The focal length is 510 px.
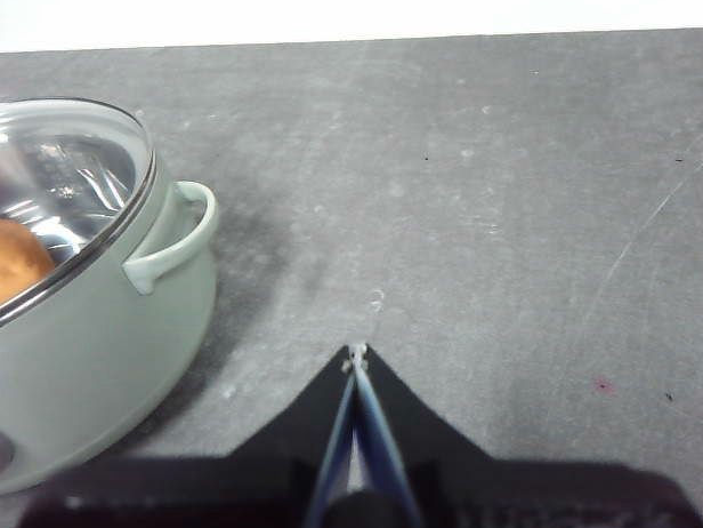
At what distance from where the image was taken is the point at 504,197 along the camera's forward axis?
459 millimetres

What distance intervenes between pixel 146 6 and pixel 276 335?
626 millimetres

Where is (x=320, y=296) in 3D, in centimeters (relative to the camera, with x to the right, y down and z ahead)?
(-2.4, 2.5, 40.1)

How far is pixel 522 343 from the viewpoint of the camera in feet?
1.146

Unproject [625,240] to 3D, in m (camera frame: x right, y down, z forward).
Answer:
(0.216, -0.018, 0.404)

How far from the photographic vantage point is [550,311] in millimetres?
365

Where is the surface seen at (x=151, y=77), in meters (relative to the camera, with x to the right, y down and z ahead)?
(-0.282, -0.264, 0.729)

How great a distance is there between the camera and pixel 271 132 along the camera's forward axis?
588mm

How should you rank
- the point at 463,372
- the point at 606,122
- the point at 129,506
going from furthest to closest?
1. the point at 606,122
2. the point at 463,372
3. the point at 129,506

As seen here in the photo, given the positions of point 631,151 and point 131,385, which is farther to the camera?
point 631,151

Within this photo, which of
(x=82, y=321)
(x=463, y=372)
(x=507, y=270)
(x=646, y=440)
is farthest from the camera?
(x=507, y=270)

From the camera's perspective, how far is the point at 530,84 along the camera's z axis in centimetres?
59.4

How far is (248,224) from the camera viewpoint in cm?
47.4

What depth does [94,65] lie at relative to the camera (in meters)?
0.785

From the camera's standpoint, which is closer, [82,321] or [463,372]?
[82,321]

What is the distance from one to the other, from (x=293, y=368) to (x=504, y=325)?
151 mm

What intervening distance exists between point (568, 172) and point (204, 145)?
385 mm

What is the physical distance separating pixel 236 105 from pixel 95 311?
438 mm

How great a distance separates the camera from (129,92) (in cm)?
70.2

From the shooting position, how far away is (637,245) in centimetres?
40.0

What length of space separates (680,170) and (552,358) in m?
0.245

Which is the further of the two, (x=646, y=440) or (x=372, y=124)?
(x=372, y=124)

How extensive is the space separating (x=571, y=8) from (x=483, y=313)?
49.9cm
